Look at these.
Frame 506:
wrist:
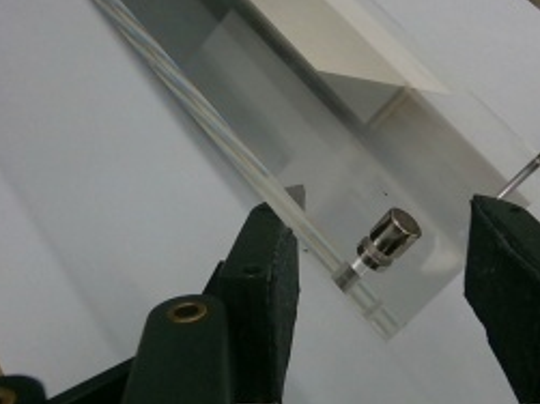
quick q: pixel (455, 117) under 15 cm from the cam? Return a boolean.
False
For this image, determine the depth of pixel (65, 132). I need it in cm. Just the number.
19.2
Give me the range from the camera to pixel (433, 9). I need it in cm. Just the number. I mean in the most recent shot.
35.0
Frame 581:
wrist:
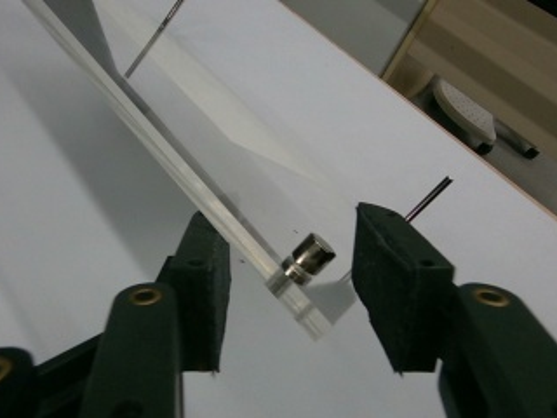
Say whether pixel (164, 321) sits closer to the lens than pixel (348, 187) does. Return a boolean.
True
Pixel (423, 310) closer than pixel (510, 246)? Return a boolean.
True
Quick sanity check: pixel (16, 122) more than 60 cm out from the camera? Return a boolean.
False
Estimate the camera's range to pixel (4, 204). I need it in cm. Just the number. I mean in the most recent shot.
21.3
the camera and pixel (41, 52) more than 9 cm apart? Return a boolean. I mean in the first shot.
True
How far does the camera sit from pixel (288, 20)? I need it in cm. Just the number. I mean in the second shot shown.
52.0
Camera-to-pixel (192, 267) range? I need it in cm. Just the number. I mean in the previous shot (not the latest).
17.3
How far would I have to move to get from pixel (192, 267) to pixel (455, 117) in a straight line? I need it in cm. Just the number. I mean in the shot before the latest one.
18.3
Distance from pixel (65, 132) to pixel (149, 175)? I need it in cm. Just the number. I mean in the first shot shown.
3.5
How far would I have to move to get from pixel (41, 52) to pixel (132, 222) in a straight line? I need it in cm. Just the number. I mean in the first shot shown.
9.1
